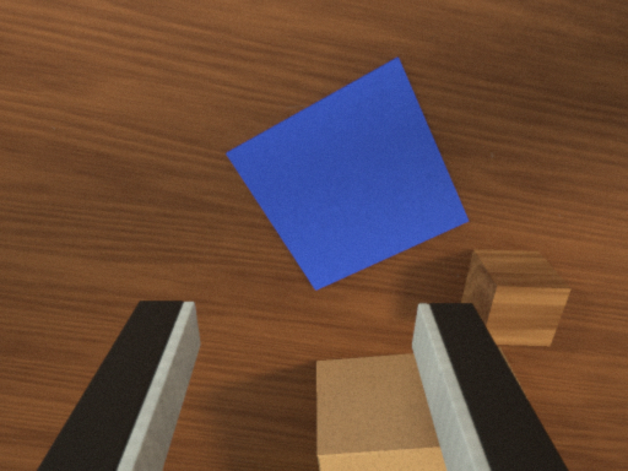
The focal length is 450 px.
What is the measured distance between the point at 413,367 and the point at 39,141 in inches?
8.52

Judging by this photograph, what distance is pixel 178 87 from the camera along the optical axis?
19.1 cm

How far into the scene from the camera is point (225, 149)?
0.203 m

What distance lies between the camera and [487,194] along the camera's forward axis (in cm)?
21.3

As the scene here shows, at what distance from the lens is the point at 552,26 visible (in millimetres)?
180

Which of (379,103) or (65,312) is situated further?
(65,312)

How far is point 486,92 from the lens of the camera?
0.192 metres

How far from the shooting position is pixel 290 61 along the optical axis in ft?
0.611

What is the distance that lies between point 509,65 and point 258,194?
0.121 metres

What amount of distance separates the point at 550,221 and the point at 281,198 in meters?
0.131

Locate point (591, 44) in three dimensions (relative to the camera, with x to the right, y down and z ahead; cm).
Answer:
(11.3, -7.7, 18.3)

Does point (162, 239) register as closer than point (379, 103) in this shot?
No

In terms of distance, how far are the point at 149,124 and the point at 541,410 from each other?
27.8cm

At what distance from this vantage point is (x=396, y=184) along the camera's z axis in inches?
8.22

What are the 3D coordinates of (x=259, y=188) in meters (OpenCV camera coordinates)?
(-0.025, -0.022, 0.210)

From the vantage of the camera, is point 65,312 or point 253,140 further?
point 65,312

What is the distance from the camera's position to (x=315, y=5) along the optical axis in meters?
0.177
